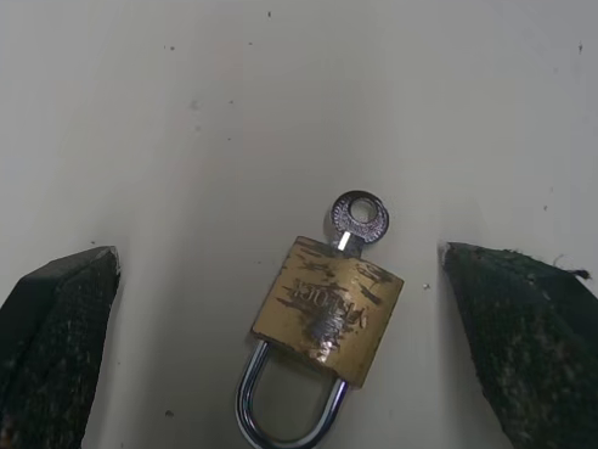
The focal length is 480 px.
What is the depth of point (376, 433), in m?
0.092
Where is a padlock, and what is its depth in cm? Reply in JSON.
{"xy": [328, 307], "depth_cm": 9.1}
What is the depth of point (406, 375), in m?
0.096
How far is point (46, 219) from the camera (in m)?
0.119
